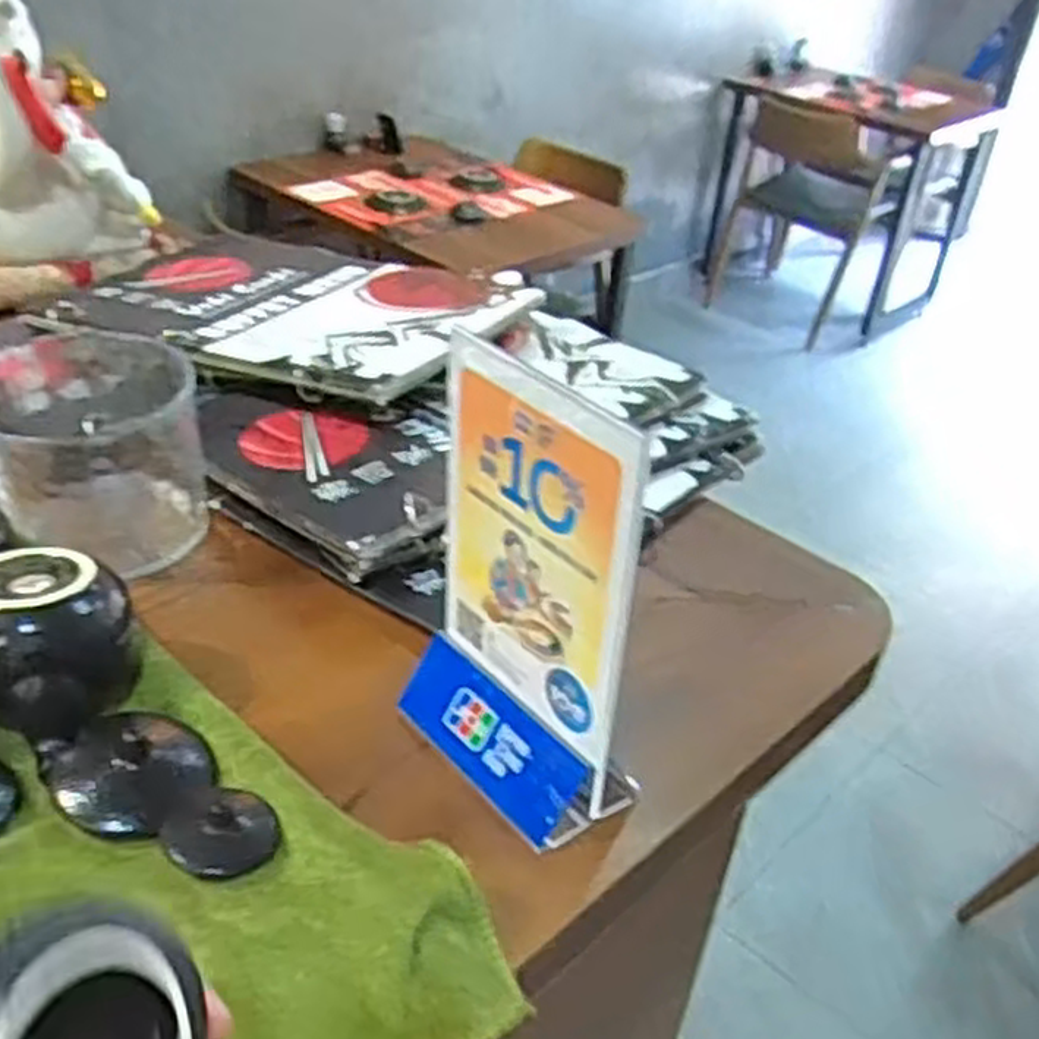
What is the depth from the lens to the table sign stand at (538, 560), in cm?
41.3
